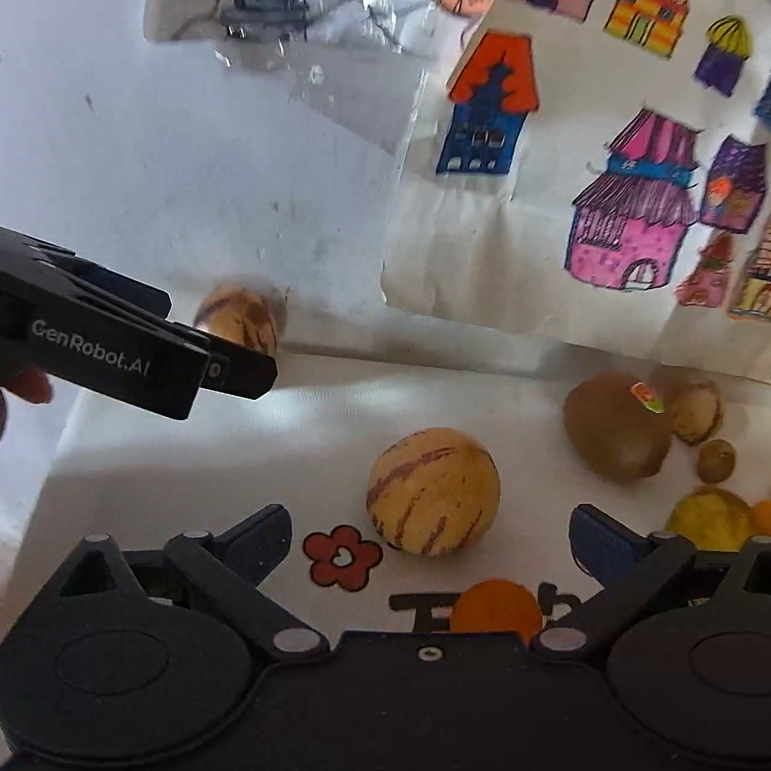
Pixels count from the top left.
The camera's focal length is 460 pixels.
The estimated width of the striped fruit at (433, 486) is 5.1 cm.
Measured point to point, the large brown kiwi at (626, 440) and the small orange at (497, 604) are 11.5 cm apart.
From the lens, the small orange at (497, 604) is about 14.5 cm away.
